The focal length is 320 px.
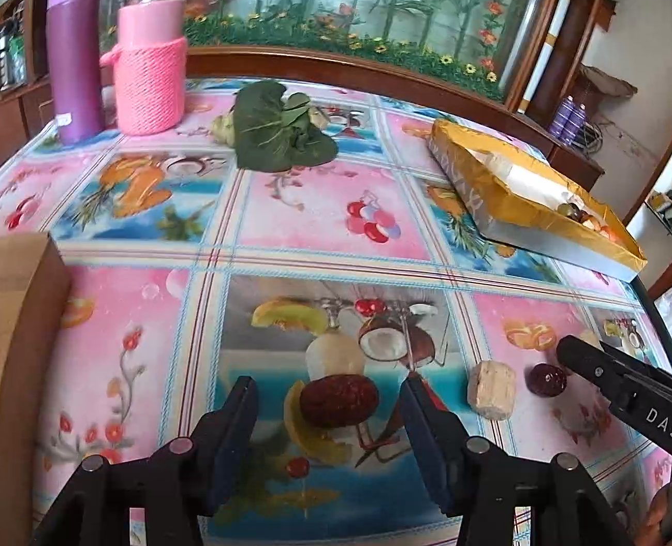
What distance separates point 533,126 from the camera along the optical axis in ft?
3.633

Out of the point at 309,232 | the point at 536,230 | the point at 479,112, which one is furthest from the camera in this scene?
the point at 479,112

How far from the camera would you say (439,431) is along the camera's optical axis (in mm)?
78

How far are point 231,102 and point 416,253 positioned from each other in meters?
0.304

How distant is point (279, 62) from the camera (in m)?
0.928

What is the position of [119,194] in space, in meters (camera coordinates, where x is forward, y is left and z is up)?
(0.198, 0.164, 0.064)

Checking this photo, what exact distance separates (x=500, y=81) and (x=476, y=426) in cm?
145.3

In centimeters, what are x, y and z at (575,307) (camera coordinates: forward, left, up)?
(22.0, -21.0, -2.5)

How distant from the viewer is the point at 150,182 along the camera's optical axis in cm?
21.3

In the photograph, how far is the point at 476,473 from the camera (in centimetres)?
6.2

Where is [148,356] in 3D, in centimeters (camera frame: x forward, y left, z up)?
(12.4, 8.6, -3.7)

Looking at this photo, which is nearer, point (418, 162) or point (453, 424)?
point (453, 424)

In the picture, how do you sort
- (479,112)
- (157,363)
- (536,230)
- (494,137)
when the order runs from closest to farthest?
(157,363)
(536,230)
(494,137)
(479,112)

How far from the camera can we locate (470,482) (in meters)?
0.061

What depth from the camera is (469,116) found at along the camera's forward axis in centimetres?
112.4

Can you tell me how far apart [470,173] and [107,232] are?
29.0 centimetres

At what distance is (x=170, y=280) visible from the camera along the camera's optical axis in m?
0.154

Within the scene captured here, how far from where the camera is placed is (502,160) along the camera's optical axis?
1.112 ft

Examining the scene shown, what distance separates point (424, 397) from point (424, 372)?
0.186 ft

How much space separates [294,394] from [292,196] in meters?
0.148

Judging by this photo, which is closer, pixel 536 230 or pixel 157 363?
pixel 157 363

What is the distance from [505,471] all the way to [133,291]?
17.8cm

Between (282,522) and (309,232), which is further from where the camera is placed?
(309,232)
